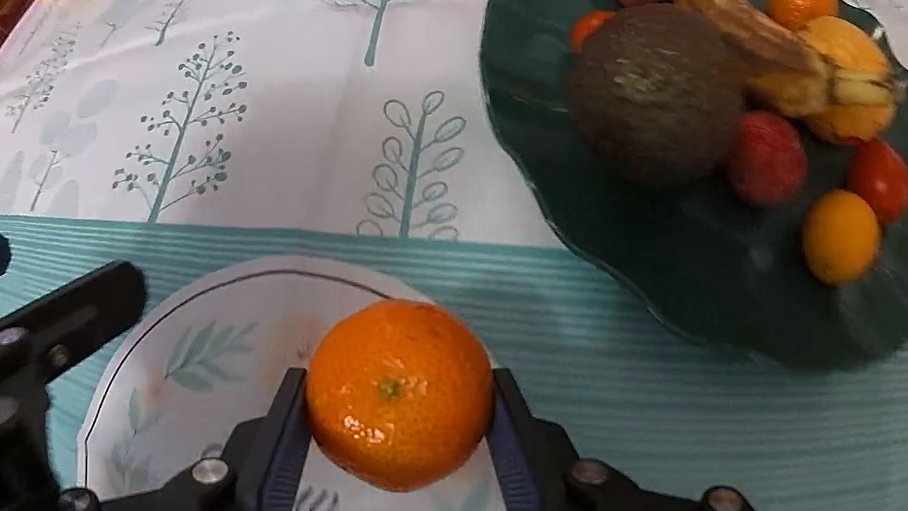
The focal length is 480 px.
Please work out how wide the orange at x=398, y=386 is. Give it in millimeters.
~44 millimeters

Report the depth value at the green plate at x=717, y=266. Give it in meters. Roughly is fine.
~0.14 meters

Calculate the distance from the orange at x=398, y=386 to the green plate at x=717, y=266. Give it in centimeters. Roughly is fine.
~12 centimeters

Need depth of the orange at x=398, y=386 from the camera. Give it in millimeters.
~99 millimeters

